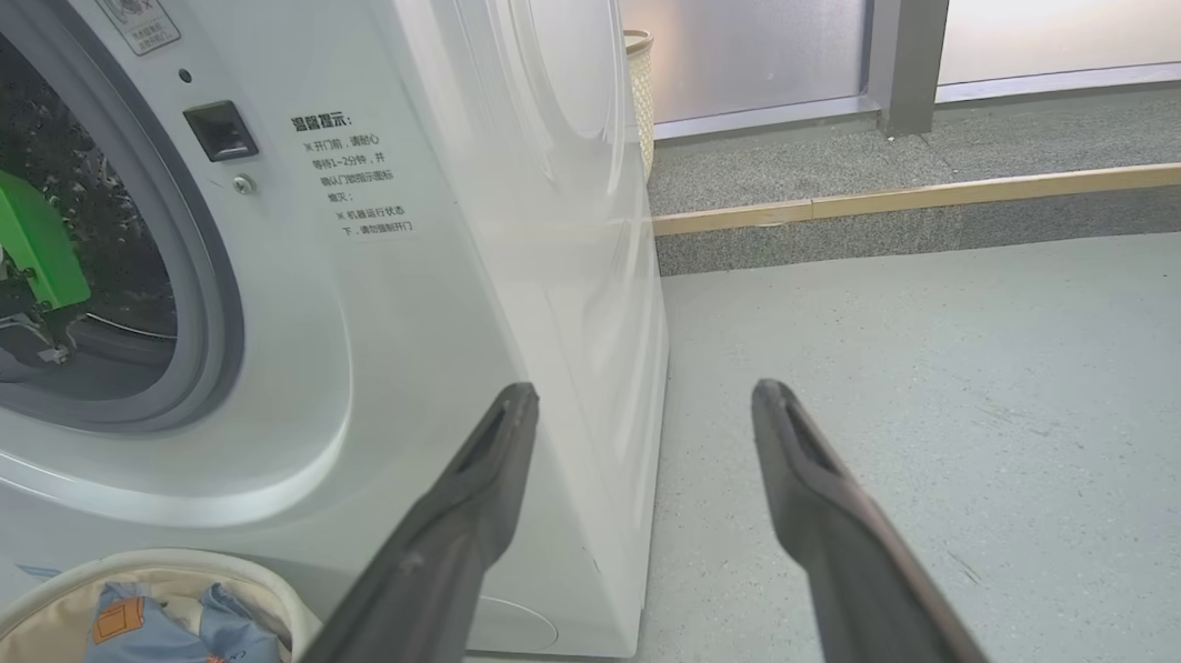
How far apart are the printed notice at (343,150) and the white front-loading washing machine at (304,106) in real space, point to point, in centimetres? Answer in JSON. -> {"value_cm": 2}
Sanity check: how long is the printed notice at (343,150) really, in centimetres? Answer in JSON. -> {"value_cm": 5}
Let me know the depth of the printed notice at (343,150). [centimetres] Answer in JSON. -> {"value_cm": 20}
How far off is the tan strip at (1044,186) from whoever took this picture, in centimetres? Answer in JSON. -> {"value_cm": 83}
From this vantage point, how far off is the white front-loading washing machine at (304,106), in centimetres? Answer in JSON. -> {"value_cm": 19}
